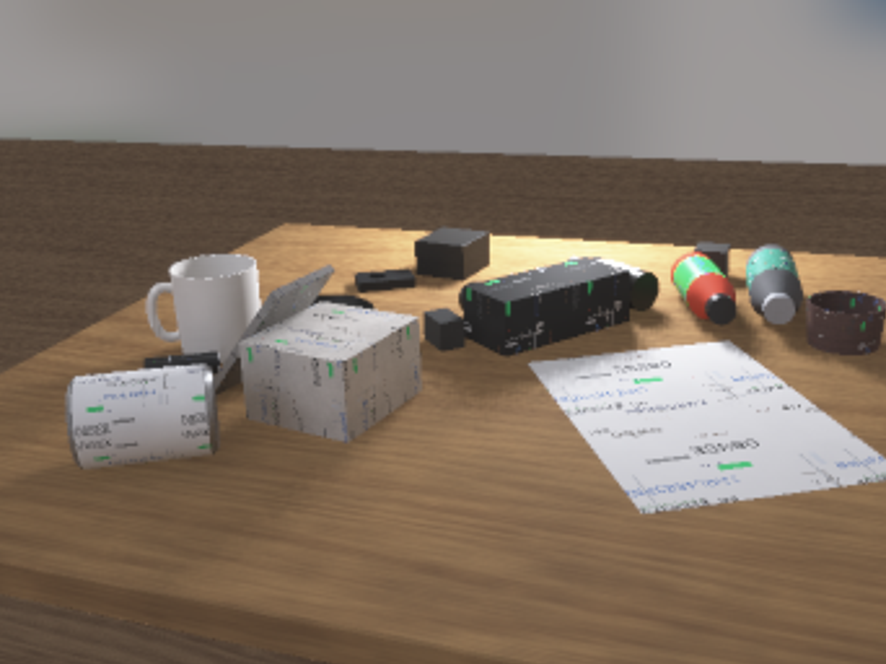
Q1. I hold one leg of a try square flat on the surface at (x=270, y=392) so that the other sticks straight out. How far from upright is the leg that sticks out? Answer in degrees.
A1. 90

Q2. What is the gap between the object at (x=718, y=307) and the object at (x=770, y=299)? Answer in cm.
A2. 1.4

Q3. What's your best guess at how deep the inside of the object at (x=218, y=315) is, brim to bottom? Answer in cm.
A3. 8.4

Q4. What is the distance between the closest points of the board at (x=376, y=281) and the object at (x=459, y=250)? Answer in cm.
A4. 1.2

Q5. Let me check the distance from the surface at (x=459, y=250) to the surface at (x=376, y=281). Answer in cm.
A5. 10.7

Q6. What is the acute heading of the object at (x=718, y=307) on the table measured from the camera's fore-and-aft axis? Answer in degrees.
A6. 0

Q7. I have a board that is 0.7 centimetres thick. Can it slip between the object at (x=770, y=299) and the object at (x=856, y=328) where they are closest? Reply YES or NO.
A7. YES

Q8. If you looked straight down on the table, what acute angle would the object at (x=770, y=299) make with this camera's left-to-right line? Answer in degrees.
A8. 77

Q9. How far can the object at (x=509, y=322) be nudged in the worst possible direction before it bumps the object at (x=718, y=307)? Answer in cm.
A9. 6.1

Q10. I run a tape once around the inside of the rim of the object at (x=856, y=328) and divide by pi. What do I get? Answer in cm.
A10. 6.9

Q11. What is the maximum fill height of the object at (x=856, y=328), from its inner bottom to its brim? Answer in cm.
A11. 4.1

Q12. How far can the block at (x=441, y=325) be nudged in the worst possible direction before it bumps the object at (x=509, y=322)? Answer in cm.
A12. 1.1

